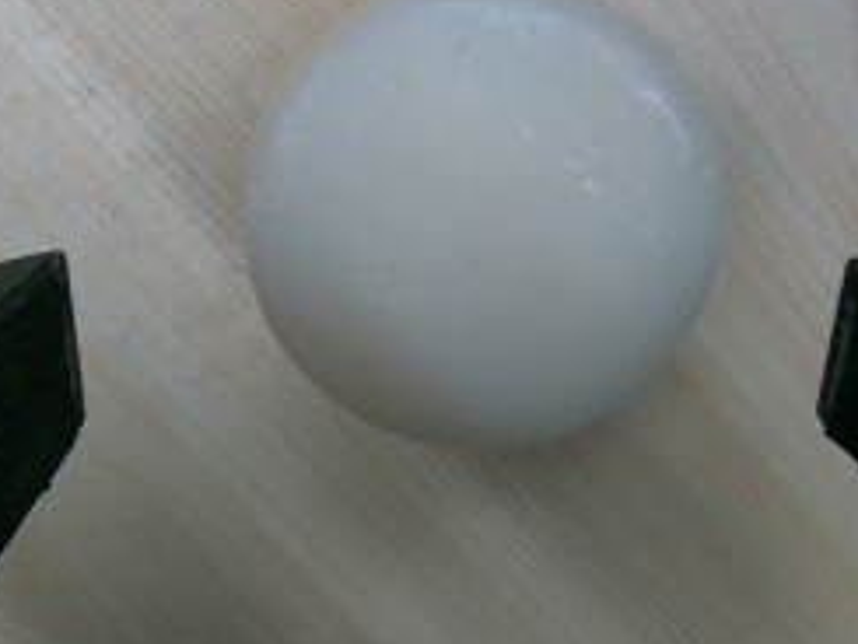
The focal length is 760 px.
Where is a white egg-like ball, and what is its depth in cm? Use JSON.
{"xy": [488, 169], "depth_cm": 9.5}
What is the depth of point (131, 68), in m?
0.13
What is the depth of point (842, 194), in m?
0.13
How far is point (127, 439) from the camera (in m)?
0.15
